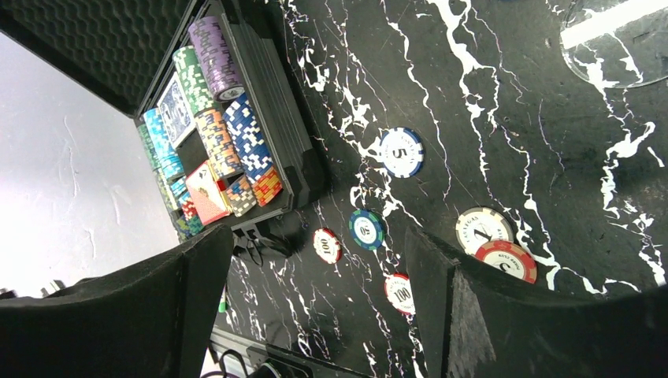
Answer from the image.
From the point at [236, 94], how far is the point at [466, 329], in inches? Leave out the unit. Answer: 12.0
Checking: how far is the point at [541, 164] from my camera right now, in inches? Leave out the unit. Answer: 7.9
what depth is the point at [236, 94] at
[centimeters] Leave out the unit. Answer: 32.8
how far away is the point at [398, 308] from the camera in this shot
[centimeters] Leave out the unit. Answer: 31.7
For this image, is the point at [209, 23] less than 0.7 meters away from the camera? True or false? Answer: true
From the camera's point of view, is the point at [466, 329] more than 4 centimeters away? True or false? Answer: true
